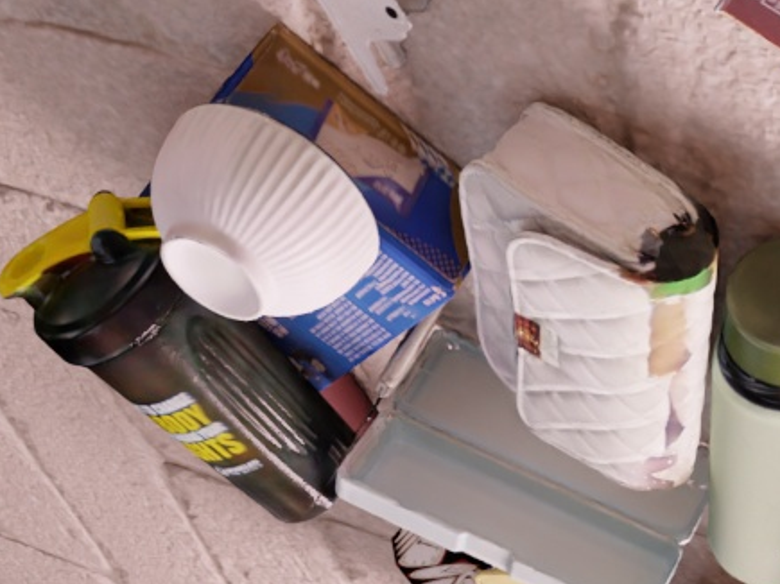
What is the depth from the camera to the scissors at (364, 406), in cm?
91.2
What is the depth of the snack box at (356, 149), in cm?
91.5
